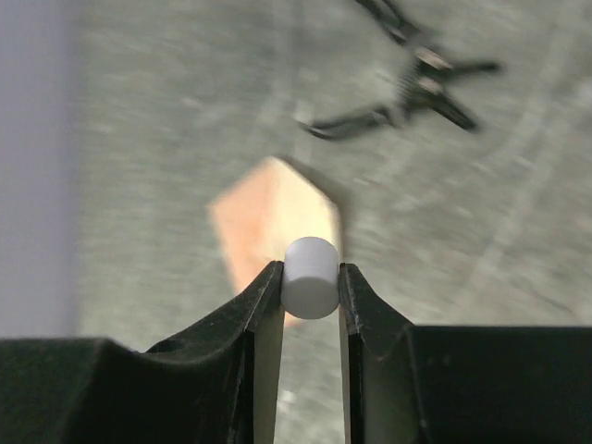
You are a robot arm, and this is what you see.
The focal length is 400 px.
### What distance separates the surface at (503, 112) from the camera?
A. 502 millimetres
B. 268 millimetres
B

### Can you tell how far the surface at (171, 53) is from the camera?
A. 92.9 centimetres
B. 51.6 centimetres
B

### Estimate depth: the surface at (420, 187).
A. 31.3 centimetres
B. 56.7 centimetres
A

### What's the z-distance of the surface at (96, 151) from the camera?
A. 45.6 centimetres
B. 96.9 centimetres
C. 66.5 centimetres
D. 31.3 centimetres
C

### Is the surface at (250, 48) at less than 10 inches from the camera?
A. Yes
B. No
B

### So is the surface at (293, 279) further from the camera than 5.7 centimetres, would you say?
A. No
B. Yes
B

